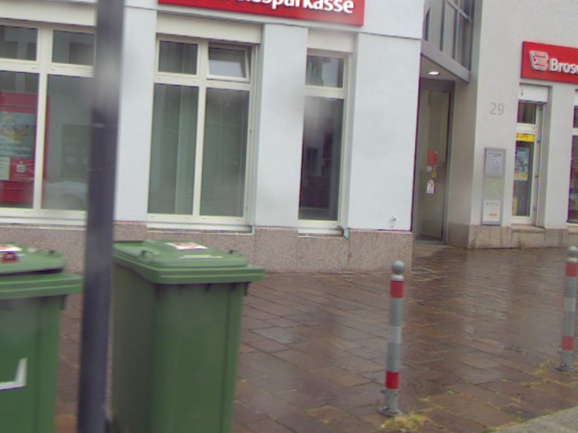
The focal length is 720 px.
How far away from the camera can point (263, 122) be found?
31.4 ft

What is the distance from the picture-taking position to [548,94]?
15.2m

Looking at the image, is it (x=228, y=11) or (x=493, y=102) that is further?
(x=493, y=102)

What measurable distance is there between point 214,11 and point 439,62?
472 centimetres

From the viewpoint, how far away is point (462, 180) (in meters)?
14.5

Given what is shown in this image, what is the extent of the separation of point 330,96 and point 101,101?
7.52m

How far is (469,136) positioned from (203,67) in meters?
6.60

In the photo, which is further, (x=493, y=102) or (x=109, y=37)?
(x=493, y=102)

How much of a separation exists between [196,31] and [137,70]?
0.98m

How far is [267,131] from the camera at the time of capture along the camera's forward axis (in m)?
9.59

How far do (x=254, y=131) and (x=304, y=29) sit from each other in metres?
1.51

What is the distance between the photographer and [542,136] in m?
15.3

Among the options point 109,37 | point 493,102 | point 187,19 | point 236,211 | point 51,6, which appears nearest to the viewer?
point 109,37

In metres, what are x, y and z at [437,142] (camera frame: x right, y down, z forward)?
(2.84, -1.43, 15.12)

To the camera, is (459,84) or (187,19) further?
(459,84)

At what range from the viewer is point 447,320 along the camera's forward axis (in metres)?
14.7

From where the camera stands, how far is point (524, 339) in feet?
50.4

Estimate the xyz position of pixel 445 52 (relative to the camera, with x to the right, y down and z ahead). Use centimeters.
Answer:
(252, -263, 1263)

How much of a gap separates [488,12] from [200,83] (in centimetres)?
718

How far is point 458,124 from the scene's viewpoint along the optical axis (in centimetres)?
1458

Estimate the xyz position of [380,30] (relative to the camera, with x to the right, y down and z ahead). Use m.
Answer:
(1.22, -2.47, 10.26)

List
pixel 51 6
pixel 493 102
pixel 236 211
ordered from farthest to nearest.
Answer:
pixel 493 102, pixel 236 211, pixel 51 6

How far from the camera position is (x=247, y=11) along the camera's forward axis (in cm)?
936
